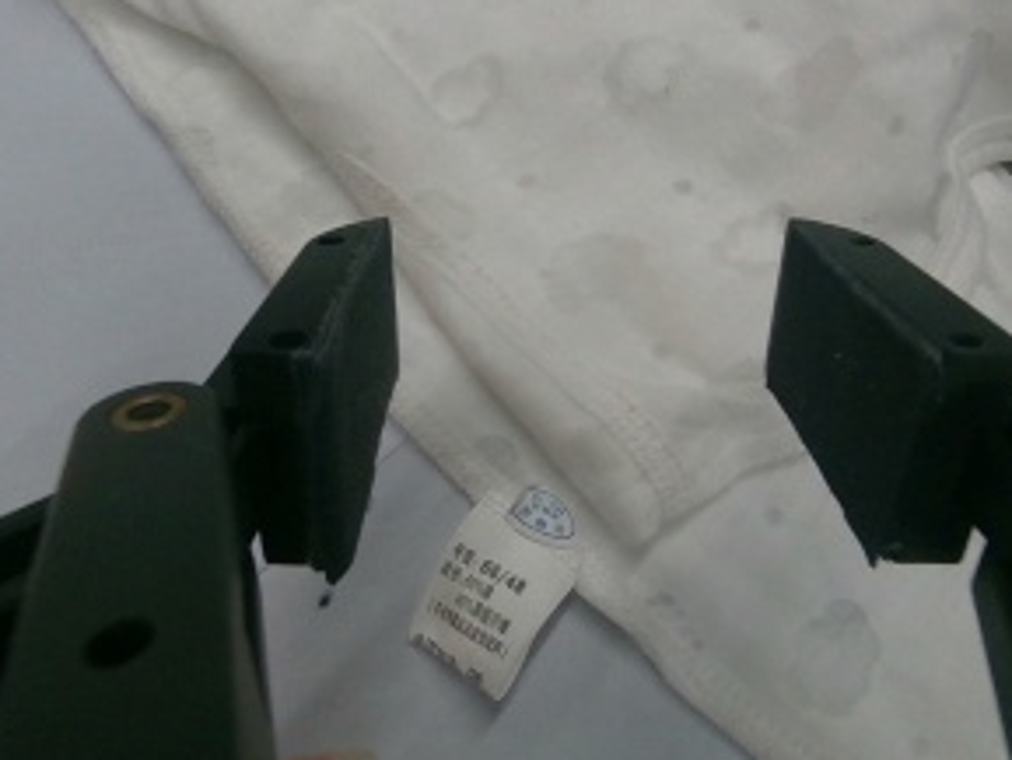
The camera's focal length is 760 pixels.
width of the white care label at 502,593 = 20 mm
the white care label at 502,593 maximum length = 34 mm
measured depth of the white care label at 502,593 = 126 mm
